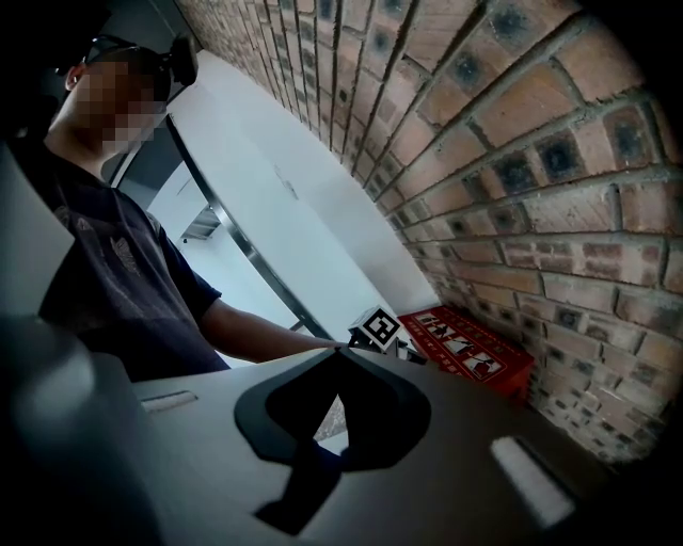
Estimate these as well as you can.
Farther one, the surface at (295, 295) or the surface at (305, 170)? The surface at (295, 295)
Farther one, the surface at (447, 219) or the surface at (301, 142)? The surface at (301, 142)
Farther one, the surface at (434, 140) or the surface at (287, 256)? The surface at (287, 256)
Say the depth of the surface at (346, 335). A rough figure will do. 0.79 m
